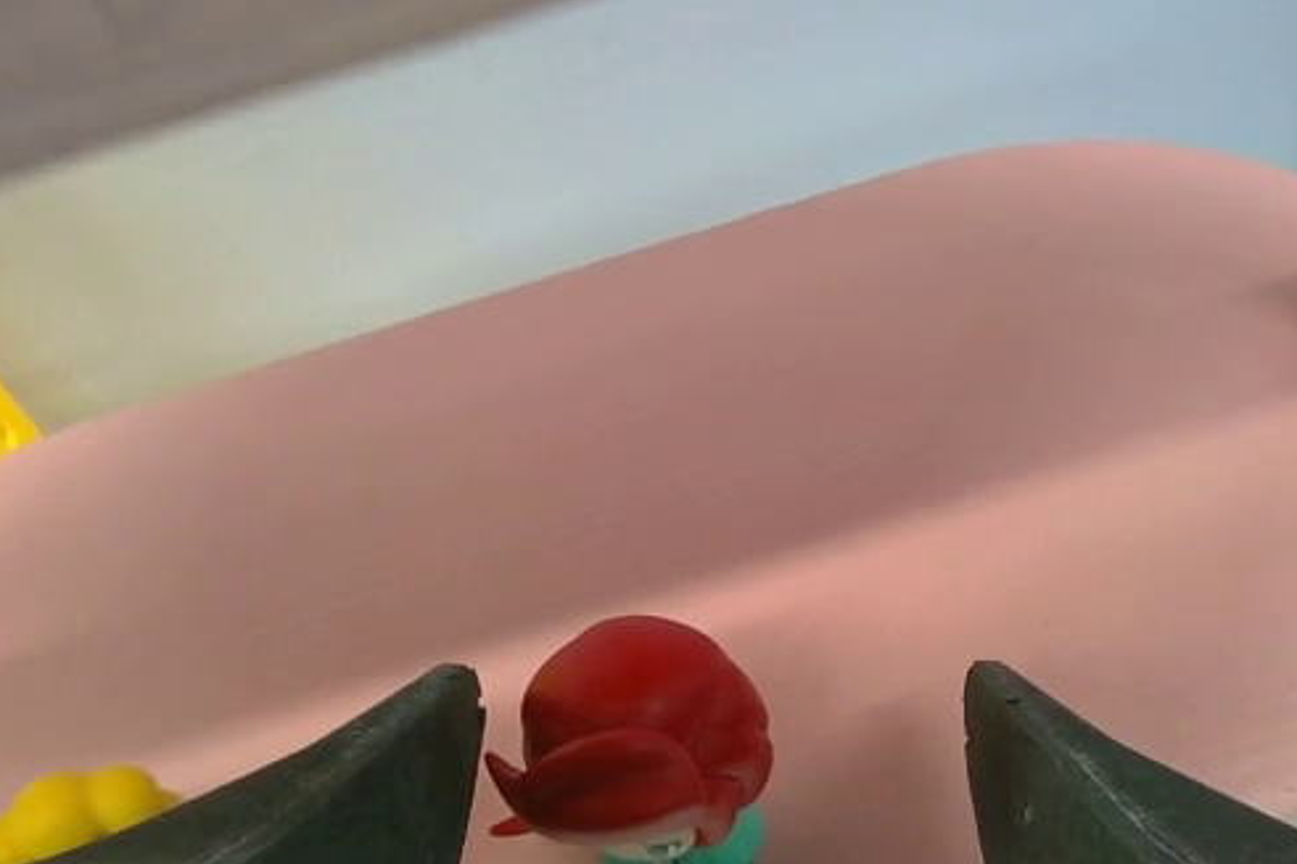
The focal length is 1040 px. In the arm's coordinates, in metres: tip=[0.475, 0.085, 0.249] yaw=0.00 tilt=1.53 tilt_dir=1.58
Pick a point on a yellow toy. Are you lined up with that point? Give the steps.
Yellow toy: at (62, 812)
Going straight down, the gripper lands at: (717, 692)
Gap right in the picture ≈ -0.083 m
Gap up in the picture ≈ -0.019 m
Picture right, in the arm's axes = (cos(yaw), sin(yaw)) = (cos(0.00), sin(0.00)) = (1.000, 0.000)
Picture up, in the arm's axes = (-sin(yaw), cos(yaw)) = (0.000, 1.000)
Move = gap right · picture right + gap up · picture up = -0.083 · (1.000, 0.000) + (-0.019) · (0.000, 1.000) = (-0.083, -0.019) m
Target = tip + move = (0.475, 0.085) + (-0.083, -0.019) = (0.392, 0.066) m
Distance to move = √((-0.083)² + (-0.019)²) = 0.085 m
Lined up (within 0.02 m)? 0.085 ≥ 0.02, so no
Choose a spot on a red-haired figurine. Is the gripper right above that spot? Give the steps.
Red-haired figurine: at (643, 772)
Going straight down, the gripper lands at: (717, 692)
Gap right in the picture ≈ -0.006 m
Gap up in the picture ≈ -0.018 m
Picture right, in the arm's axes = (cos(yaw), sin(yaw)) = (cos(0.00), sin(0.00)) = (1.000, 0.000)
Picture up, in the arm's axes = (-sin(yaw), cos(yaw)) = (0.000, 1.000)
Move = gap right · picture right + gap up · picture up = -0.006 · (1.000, 0.000) + (-0.018) · (0.000, 1.000) = (-0.006, -0.018) m
Target = tip + move = (0.475, 0.085) + (-0.006, -0.018) = (0.469, 0.067) m
Distance to move = √((-0.006)² + (-0.018)²) = 0.019 m
Lined up (within 0.02 m)? 0.019 < 0.02, so yes
